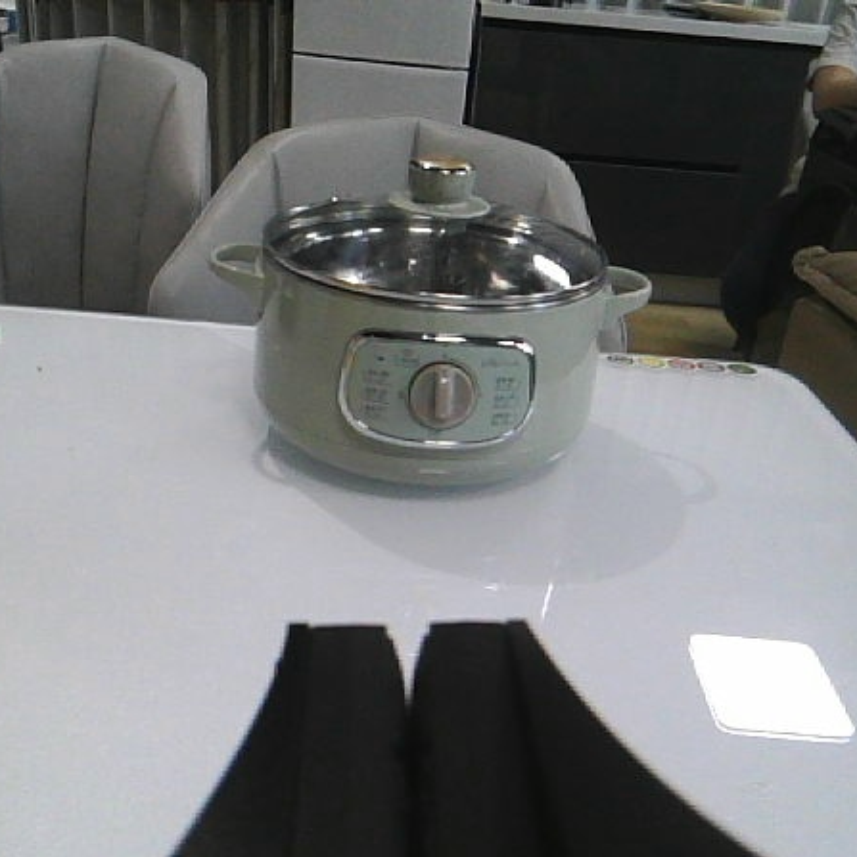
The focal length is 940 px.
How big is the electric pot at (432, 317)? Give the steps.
Actual span ≈ 25.2 cm
Edge pixels: (262, 399), (607, 260)
Span in the image = sqrt((607 - 262)^2 + (399 - 260)^2) = 372 px
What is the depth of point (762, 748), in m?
0.440
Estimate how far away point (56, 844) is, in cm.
37.3
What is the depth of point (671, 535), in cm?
61.4
